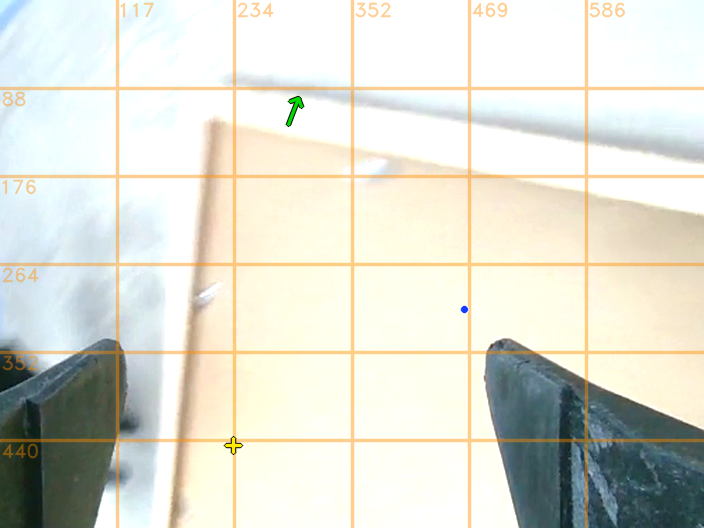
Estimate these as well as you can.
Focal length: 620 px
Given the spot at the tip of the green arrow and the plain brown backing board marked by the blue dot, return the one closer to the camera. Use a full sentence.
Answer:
Checking the spot at the tip of the green arrow against the plain brown backing board marked by the blue dot, the one with less depth is the plain brown backing board marked by the blue dot.
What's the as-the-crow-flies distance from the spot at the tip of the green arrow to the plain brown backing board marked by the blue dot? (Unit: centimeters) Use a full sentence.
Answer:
The distance separating the spot at the tip of the green arrow and the plain brown backing board marked by the blue dot is roughly 14.8cm.
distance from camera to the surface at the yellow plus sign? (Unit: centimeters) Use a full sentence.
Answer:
The image puts the surface at the yellow plus sign at a depth of 39.8cm.
